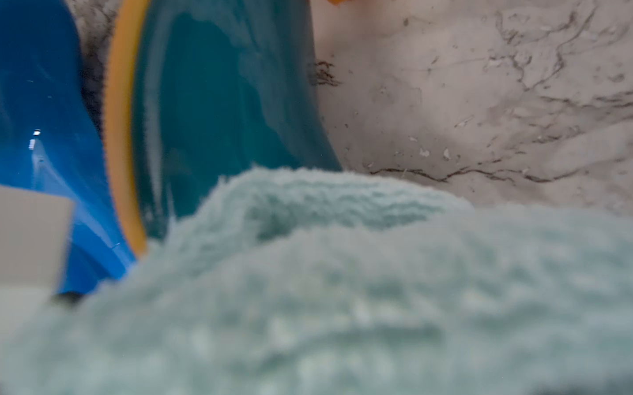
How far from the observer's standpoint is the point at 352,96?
14.2 centimetres

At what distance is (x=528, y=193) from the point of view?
0.112 m

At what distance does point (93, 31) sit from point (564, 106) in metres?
0.317

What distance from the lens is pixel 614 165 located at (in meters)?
0.096

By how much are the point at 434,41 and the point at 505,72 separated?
1.24 inches

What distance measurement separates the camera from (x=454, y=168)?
4.90 inches

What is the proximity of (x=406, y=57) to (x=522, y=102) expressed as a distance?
0.167 feet

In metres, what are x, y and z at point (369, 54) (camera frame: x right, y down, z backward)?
(0.026, -0.063, -0.134)

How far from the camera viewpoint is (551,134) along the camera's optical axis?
10.4 centimetres

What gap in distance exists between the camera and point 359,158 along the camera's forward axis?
147mm

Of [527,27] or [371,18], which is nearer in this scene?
[527,27]

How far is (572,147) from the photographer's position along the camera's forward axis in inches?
4.00

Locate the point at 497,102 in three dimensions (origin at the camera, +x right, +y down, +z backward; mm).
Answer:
(74, -36, -111)

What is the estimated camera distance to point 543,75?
4.00 inches

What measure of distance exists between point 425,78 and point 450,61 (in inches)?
0.47

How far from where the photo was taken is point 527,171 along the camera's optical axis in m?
0.111

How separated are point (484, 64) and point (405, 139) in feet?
0.143

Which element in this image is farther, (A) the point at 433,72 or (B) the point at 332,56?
(B) the point at 332,56

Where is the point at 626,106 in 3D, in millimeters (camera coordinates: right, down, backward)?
(109, -30, -91)

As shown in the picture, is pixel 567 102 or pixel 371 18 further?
pixel 371 18
